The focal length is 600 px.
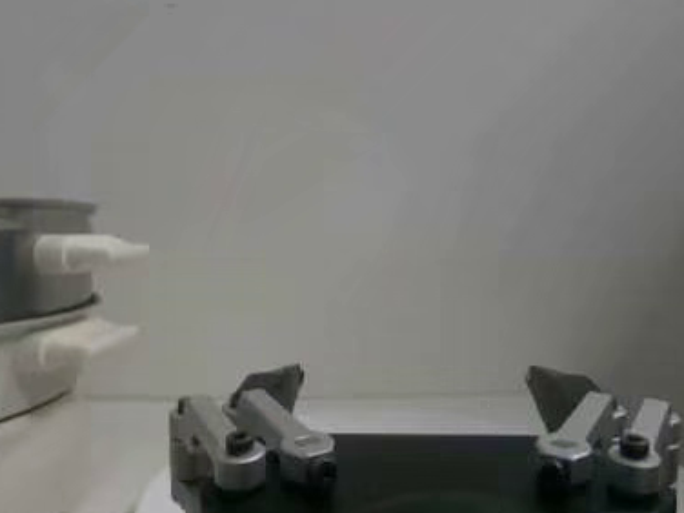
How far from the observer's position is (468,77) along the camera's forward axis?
738 millimetres

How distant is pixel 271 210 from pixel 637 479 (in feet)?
2.03

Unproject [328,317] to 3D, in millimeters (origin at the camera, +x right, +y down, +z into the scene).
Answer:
(-15, 75, 747)

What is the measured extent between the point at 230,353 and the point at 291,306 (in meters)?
0.09

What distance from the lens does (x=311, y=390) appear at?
752mm

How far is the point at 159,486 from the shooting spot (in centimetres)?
42.7

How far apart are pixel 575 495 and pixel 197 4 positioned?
709 millimetres

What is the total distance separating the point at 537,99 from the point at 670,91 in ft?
0.62

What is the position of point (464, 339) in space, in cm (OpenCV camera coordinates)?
(15.9, 10.6, 76.1)

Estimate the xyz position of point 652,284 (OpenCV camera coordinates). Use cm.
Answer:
(42.2, 3.8, 77.7)

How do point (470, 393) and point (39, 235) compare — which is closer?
point (39, 235)

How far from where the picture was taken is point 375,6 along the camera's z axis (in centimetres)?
72.4

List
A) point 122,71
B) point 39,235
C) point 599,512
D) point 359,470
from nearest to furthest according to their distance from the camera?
point 599,512
point 359,470
point 39,235
point 122,71

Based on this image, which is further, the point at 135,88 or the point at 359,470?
the point at 135,88

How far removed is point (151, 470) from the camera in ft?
1.72

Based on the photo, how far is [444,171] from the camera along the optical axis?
744 millimetres

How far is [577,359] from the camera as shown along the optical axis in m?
0.78

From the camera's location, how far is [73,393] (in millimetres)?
454

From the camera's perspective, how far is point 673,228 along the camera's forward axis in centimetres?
77.3

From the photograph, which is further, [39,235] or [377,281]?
[377,281]

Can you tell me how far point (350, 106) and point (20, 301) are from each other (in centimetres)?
45.6

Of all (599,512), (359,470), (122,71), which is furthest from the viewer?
(122,71)

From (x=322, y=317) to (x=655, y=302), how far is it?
45.1 cm
